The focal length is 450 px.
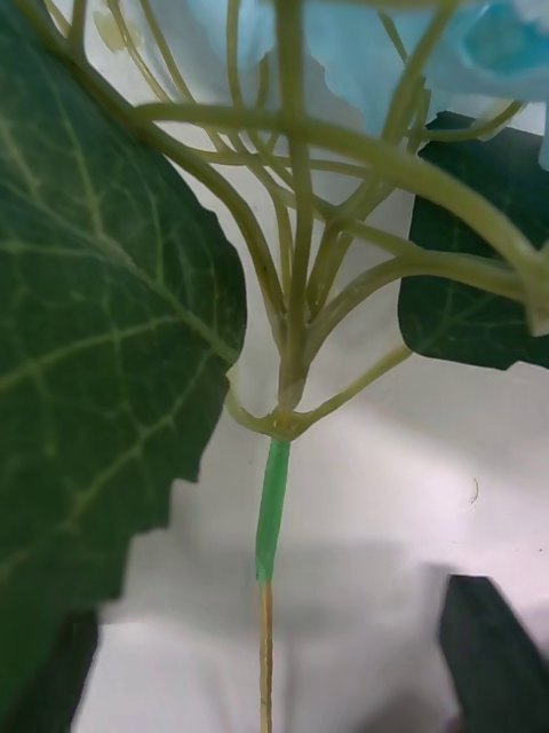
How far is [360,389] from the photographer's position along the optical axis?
100 mm

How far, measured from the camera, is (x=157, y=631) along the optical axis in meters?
0.110

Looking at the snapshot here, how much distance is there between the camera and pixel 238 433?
0.100m

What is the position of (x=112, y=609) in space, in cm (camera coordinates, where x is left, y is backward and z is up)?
(3.8, -10.7, -5.9)

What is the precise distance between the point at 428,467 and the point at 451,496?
10mm

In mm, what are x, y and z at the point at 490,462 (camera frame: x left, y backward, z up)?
(-53, -108, -23)

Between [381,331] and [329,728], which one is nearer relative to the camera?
[381,331]

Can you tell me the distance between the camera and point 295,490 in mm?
104

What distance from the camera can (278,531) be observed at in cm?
10.6

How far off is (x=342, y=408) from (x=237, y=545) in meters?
0.041

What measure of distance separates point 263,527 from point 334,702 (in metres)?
0.060

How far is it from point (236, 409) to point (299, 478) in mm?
23

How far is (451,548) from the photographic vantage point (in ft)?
0.370

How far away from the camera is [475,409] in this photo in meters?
0.104

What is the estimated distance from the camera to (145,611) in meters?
0.108

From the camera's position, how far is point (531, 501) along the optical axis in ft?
0.367

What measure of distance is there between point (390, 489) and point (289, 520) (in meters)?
0.025

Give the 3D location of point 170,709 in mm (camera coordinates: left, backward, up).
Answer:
(26, -116, -90)

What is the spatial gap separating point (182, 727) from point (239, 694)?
18 millimetres
